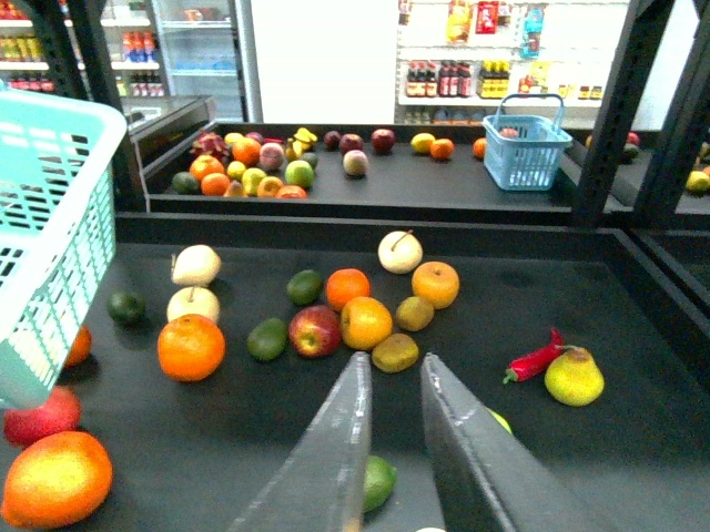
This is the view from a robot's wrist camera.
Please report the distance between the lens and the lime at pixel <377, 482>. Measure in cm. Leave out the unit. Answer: 47.3
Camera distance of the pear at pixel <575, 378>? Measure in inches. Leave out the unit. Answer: 23.2
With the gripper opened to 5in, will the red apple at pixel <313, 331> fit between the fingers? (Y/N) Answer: Y
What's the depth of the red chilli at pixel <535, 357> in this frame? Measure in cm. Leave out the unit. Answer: 66.1
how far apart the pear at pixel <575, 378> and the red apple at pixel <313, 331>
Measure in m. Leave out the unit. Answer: 0.368
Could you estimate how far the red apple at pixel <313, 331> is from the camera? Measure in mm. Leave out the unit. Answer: 661
